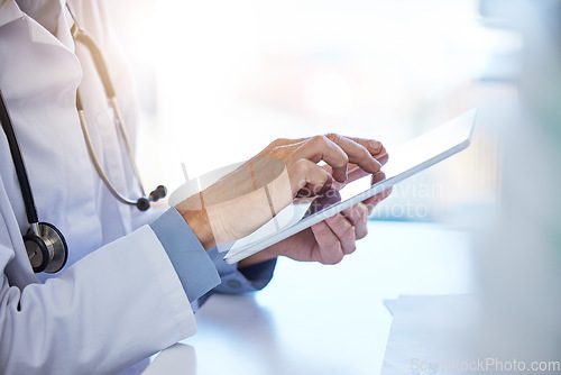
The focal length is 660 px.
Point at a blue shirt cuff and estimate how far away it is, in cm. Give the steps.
Pixel: (185, 254)
Edge pixels: (164, 212), (207, 291)
Size in the image = sqrt((207 - 164)**2 + (291 - 212)**2) = 90 px
Real size ~ 7.6 cm
Distance = focal length * real size / size in the image = 660 * 7.6 / 90 = 55.7 cm
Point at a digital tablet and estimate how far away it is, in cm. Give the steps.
Pixel: (359, 188)
Edge pixels: (224, 259), (474, 125)
Size in the image = sqrt((474 - 224)**2 + (259 - 125)**2) = 284 px
Real size ~ 23.8 cm
Distance = focal length * real size / size in the image = 660 * 23.8 / 284 = 55.3 cm
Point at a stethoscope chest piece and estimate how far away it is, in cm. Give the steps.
Pixel: (46, 248)
Edge pixels: (36, 223), (55, 272)
Size in the image = sqrt((55 - 36)**2 + (272 - 223)**2) = 53 px
Real size ~ 4.4 cm
Distance = focal length * real size / size in the image = 660 * 4.4 / 53 = 54.8 cm
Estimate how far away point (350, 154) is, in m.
0.593
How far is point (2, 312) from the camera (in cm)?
50.8
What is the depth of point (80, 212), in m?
0.665
